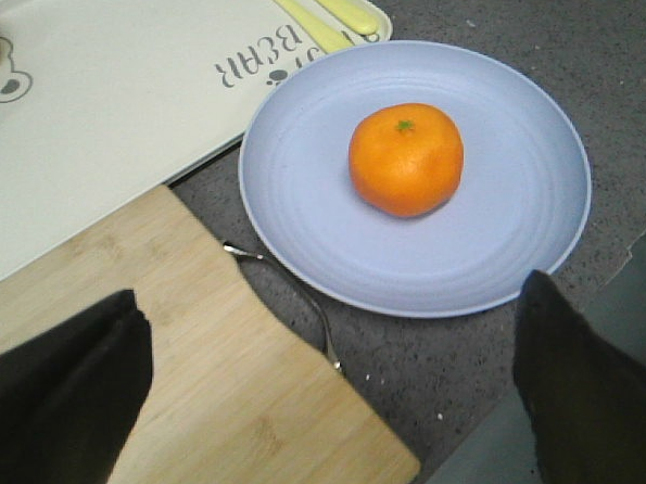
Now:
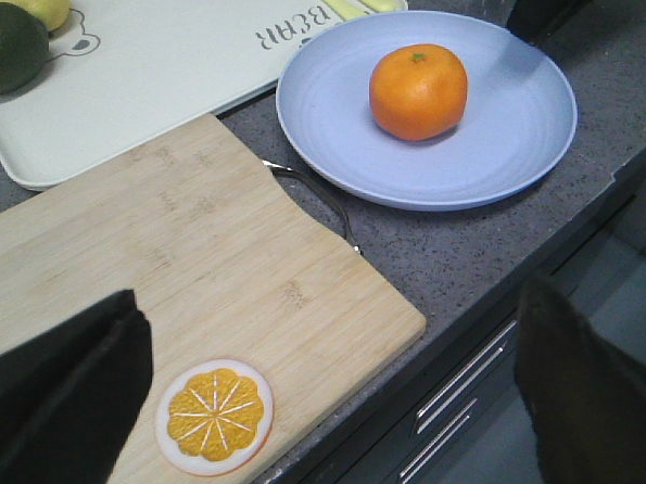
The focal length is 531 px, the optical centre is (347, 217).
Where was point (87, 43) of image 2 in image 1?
[17, 85]
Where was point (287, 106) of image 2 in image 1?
[253, 174]
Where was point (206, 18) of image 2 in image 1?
[160, 46]
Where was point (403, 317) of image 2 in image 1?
[394, 463]
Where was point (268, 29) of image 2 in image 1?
[230, 59]
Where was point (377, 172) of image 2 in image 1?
[360, 253]
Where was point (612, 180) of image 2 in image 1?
[629, 257]
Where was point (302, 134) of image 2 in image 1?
[273, 206]
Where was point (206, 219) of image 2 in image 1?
[162, 334]
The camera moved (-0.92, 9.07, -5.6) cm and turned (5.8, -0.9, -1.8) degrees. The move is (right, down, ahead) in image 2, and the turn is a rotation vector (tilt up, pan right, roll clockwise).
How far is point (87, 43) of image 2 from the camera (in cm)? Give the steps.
In image 1: (17, 85)
Lens distortion: small
Without the rotation = (17, 85) rotated by (-5.8, 0.9, 1.8) degrees = (38, 132)
Parallax in y = 132 - 43 = 89 px
Pixels from centre = 132 - 217 = -85 px
Depth = (focal length × move down - pixels from centre × move ahead) / parallax = (531 × 9.07 - (-85) × (-5.6)) / 89 = (4816.17 - 476) / 89 = 4340.17 / 89 = 48.8 cm
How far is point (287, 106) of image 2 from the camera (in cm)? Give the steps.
In image 1: (253, 174)
Lens distortion: small
Without the rotation = (253, 174) rotated by (-5.8, 0.9, 1.8) degrees = (262, 225)
Parallax in y = 225 - 106 = 119 px
Pixels from centre = 225 - 217 = 8 px
Depth = (focal length × move down - pixels from centre × move ahead) / parallax = (531 × 9.07 - 8 × (-5.6)) / 119 = (4816.17 - (-44.8)) / 119 = 4860.97 / 119 = 40.8 cm
